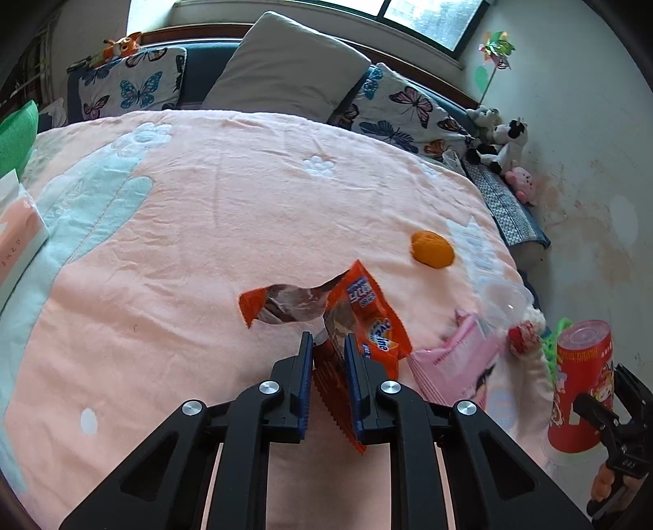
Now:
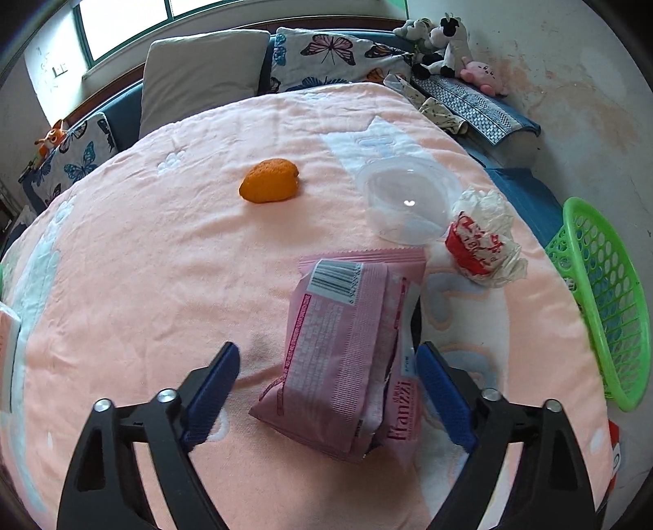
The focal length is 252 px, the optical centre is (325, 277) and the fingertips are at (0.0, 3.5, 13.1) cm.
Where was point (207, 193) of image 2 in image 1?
[377, 230]
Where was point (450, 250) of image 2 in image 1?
[509, 334]
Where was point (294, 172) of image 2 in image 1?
[451, 254]
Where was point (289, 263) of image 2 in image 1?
[443, 317]
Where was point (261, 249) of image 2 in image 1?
[427, 300]
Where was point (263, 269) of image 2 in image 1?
[430, 316]
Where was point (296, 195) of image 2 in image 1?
[441, 267]
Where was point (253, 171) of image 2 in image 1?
[428, 238]
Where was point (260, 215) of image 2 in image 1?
[422, 273]
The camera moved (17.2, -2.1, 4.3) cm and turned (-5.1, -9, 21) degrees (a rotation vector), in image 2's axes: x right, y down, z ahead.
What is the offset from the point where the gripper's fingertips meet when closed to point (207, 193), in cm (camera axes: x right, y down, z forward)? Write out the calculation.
Same point in image 1: (377, 230)
Lens distortion: too large to triangulate
Estimated depth ≈ 19.7 cm
Right of the camera ≈ -10.5 cm
Down from the camera ≈ -7.4 cm
From the fingertips = (right, down, depth) - fingertips = (-10.5, -7.4, 19.7) - (0.0, 3.5, 13.1) = (-10.5, -10.9, 6.6) cm
Would the fingertips close on that exact spot? no
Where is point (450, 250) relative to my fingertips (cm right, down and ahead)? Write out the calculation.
Same point in image 1: (509, 334)
Lens distortion: too large to triangulate
Estimated depth ≈ 14.5 cm
Right of the camera ≈ 7.9 cm
Down from the camera ≈ -1.7 cm
From the fingertips = (right, down, depth) - fingertips = (7.9, -1.7, 14.5) - (0.0, 3.5, 13.1) = (7.9, -5.2, 1.4) cm
Would the fingertips close on that exact spot? no
